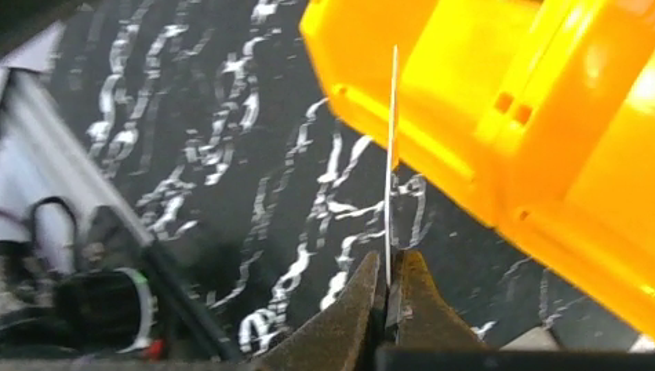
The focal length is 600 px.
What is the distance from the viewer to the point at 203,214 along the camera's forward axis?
464mm

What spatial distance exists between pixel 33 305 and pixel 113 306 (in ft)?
0.20

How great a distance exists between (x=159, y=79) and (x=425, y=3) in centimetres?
26.2

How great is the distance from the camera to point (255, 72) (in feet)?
1.42

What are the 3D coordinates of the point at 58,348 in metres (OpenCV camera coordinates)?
(-0.175, 0.108, 0.424)

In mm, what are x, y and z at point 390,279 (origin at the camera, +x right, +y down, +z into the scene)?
(13, 19, 122)

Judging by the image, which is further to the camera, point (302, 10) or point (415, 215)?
point (302, 10)

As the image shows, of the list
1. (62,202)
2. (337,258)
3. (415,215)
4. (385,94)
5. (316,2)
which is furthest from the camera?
(62,202)

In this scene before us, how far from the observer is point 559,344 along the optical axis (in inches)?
10.96

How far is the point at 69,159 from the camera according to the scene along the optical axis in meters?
0.59

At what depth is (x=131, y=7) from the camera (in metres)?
0.54

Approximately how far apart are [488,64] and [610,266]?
0.13 meters

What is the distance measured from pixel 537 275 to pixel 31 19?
24.1 cm

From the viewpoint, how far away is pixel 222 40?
45.8 centimetres

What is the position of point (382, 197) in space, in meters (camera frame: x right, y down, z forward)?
(0.034, 0.007, 0.355)

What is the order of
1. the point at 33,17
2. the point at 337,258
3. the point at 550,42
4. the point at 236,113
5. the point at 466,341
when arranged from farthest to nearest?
the point at 236,113, the point at 337,258, the point at 33,17, the point at 550,42, the point at 466,341

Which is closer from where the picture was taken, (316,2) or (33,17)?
(33,17)

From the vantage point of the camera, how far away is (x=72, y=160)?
59.1cm

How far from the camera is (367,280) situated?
117 mm

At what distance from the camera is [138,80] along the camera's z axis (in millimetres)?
527

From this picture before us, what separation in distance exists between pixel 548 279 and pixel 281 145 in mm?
202

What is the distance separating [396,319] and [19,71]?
26.37 inches

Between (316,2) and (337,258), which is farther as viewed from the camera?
(337,258)
